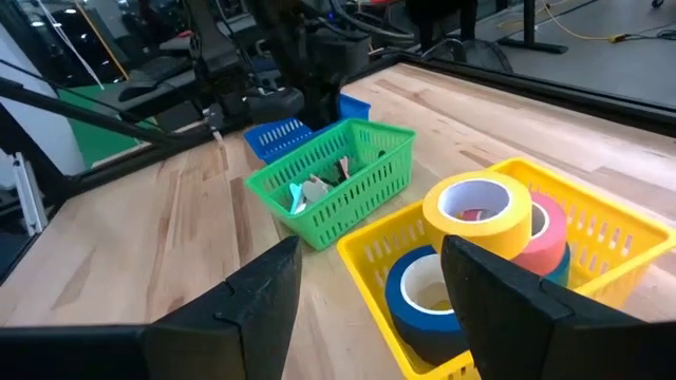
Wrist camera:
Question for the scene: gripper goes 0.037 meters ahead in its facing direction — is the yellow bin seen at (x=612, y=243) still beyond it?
yes
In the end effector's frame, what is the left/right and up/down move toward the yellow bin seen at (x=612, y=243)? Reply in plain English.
To line the gripper up with the yellow bin seen at (x=612, y=243) in its own frame, it should move 0.146 meters to the right and 0.043 meters down.
